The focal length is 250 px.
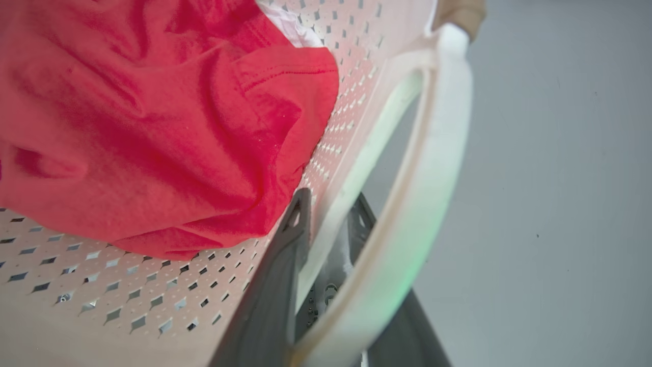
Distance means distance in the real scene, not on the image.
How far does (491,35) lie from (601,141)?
26.1 centimetres

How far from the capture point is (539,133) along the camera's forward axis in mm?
398

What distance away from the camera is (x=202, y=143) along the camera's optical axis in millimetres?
158

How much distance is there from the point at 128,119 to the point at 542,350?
1.938 ft

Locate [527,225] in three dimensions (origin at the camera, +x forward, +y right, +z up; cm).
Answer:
(40.0, 33.2, -7.3)

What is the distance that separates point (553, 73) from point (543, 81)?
21mm

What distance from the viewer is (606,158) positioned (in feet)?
1.32

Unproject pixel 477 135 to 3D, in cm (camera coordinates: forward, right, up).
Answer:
(38.8, 23.8, 7.0)

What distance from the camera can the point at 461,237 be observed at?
383 mm

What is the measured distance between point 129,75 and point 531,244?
545 mm

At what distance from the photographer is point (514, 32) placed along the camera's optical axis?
38.0cm

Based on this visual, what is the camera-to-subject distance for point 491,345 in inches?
14.64

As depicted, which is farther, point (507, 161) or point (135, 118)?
point (507, 161)

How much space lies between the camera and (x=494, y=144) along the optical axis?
0.39 meters

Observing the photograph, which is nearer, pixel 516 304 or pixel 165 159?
pixel 165 159

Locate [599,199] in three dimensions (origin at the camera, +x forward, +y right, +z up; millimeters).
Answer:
(409, 473, -33)

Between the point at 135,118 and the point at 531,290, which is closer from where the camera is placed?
the point at 135,118

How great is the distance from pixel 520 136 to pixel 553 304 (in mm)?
275

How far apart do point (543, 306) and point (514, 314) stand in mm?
57

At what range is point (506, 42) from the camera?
382mm

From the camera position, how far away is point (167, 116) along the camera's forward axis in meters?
0.15
